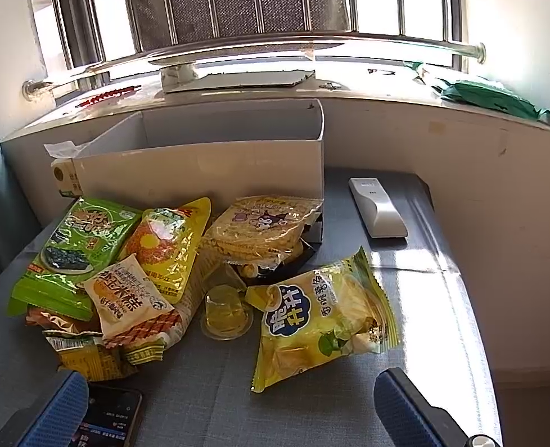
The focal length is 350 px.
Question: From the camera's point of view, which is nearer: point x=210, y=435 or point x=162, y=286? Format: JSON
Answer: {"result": "point x=210, y=435"}

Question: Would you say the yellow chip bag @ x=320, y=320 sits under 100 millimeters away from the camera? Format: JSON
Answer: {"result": false}

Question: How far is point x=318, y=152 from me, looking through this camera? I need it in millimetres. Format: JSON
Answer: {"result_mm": 332}

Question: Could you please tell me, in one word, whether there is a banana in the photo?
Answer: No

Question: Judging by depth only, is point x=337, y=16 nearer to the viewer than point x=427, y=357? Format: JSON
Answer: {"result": false}

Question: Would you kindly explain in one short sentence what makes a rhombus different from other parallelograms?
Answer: A rhombus has four sides of equal length.

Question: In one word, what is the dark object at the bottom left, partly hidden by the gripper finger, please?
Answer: Phone

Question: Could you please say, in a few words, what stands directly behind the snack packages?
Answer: An open white box

